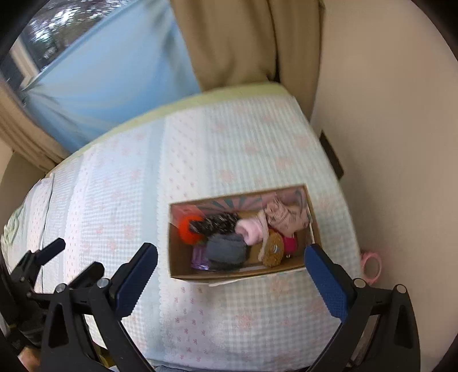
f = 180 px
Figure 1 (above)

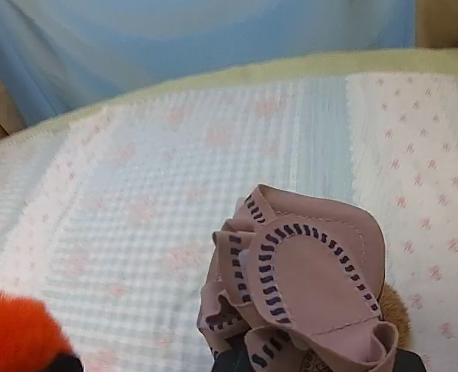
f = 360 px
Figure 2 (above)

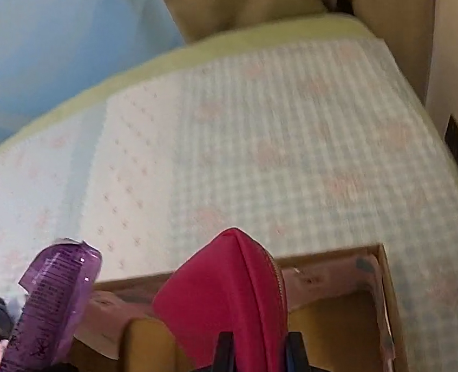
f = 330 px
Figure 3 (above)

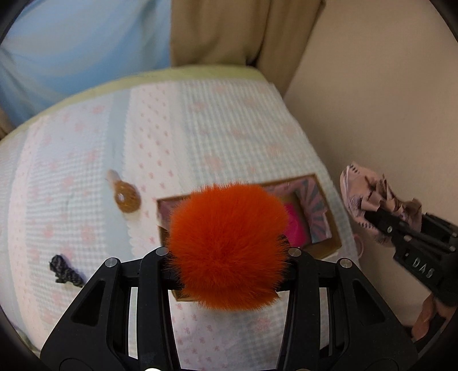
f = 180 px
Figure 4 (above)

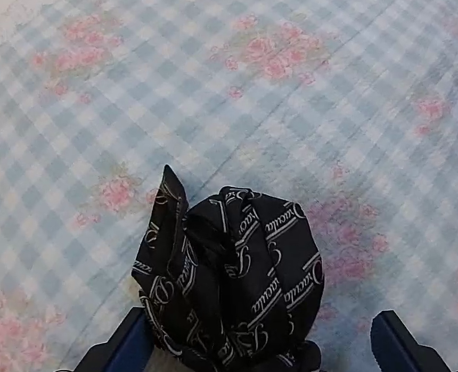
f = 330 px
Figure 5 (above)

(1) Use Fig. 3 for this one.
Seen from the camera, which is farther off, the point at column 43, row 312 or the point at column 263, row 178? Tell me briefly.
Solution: The point at column 263, row 178, I'd say.
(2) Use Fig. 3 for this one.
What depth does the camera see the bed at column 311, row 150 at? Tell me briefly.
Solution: About 17 inches from the camera.
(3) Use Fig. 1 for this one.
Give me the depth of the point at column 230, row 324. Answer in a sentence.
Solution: It's 13 inches away.
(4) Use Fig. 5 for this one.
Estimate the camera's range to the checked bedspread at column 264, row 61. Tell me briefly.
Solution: 6 inches or so.
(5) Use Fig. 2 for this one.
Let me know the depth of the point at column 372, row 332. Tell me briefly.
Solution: 3 inches from the camera.
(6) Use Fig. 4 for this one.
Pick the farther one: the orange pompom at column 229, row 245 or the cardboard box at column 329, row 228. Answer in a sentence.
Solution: The farther one is the cardboard box.
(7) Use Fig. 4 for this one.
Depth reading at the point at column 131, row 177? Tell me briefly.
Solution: Around 16 inches.
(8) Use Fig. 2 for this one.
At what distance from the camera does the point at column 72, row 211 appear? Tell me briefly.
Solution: Estimated at 21 inches.
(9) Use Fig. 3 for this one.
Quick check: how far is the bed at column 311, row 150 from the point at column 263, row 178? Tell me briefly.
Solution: About 3 inches, straight-line.
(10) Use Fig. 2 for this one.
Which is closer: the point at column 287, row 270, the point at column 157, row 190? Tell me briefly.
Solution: Going with the point at column 287, row 270.
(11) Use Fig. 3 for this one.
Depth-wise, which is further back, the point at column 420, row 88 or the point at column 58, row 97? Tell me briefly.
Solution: The point at column 58, row 97, I'd say.
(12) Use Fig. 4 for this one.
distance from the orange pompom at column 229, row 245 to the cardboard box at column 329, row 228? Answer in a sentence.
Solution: It comes to 12 inches.
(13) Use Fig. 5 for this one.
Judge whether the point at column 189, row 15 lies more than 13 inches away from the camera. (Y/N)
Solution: N
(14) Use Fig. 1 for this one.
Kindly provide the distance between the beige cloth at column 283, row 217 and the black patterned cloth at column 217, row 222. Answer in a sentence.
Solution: I'd say 6 inches.
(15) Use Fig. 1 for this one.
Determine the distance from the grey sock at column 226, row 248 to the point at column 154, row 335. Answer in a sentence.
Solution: It's about 14 inches.
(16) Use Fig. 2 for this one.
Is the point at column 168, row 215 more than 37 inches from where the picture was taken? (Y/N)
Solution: N
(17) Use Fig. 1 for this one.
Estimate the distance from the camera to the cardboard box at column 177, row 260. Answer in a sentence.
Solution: I'd estimate 14 inches.
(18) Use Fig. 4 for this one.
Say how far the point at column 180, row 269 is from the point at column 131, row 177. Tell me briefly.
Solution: Straight line: 16 inches.
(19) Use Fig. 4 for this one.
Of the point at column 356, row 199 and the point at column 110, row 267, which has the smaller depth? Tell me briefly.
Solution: The point at column 110, row 267, I think.
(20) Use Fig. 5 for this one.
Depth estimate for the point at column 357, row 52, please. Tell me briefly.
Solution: Estimated at 6 inches.
